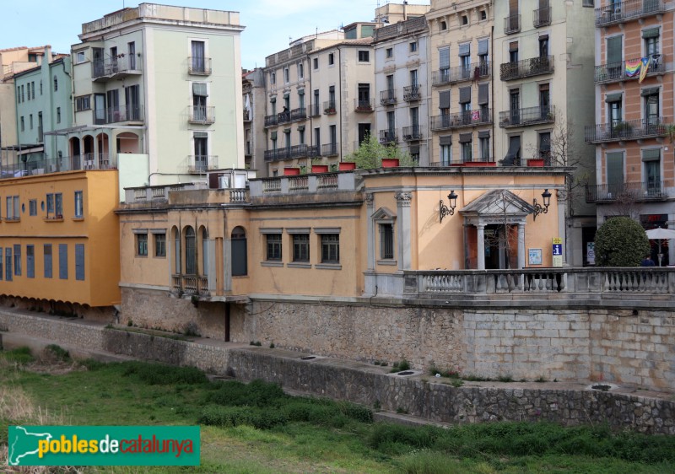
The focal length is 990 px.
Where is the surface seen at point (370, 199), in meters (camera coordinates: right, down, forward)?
(1.03, -1.16, 30.38)

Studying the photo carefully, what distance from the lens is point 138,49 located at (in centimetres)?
4447

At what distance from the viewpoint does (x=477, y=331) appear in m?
26.9

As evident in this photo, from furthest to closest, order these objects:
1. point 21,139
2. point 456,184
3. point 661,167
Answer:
point 21,139 → point 661,167 → point 456,184

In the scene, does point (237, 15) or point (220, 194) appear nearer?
point (220, 194)

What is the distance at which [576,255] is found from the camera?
158ft

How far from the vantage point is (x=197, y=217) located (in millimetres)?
36594

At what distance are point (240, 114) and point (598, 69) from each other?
55.8 feet

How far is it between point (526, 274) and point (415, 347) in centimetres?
416

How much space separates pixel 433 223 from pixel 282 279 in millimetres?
7059

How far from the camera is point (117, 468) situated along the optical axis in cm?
2072

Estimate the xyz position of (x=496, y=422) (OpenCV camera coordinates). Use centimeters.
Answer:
(407, 476, 2522)

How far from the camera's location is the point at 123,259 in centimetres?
4312

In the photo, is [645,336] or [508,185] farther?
[508,185]

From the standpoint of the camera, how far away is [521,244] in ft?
102

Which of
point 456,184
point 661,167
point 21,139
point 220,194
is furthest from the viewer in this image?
point 21,139

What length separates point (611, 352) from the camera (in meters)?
25.9

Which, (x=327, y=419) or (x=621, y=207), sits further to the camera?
(x=621, y=207)

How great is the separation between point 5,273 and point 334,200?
25.2 metres

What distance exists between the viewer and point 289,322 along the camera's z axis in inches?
1339

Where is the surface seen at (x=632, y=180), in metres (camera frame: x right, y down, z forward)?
(13.49, -2.57, 45.06)

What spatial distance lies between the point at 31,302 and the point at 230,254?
18382mm

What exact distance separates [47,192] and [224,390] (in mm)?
18704
